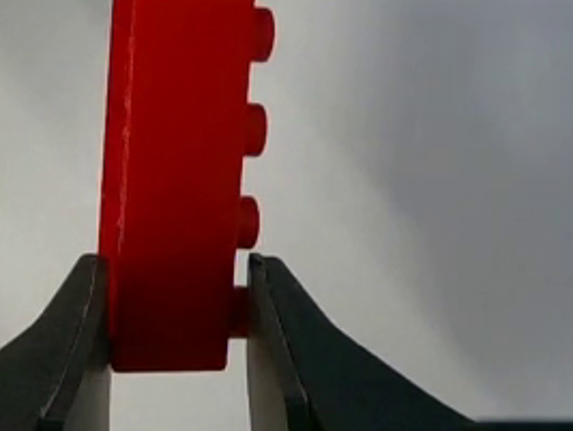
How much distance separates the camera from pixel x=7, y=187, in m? 0.391 metres
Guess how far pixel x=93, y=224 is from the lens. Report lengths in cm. 35.9 centimetres
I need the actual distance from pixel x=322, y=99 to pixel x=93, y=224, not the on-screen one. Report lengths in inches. 5.0 inches
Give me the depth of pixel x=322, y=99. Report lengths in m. 0.285 metres
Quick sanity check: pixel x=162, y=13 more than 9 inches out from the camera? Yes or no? no
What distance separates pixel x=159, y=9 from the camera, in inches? 5.0 inches
